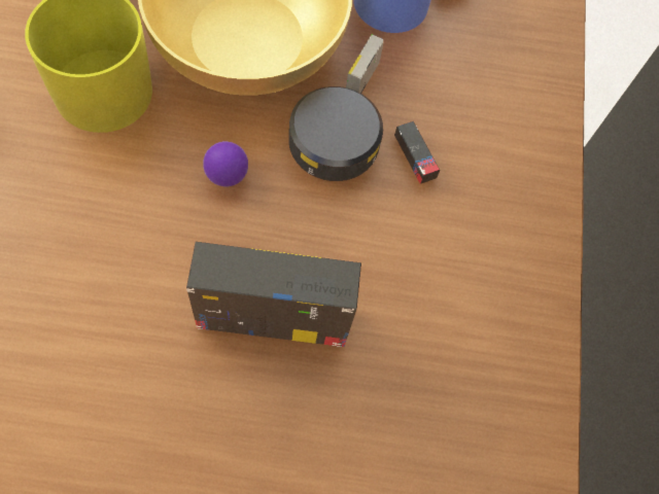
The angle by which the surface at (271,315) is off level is 90 deg.
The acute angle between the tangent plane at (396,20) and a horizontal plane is 89 deg.
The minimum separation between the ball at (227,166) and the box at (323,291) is 9 centimetres.
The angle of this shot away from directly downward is 24 deg.
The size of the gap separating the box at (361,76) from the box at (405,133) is 5 centimetres.
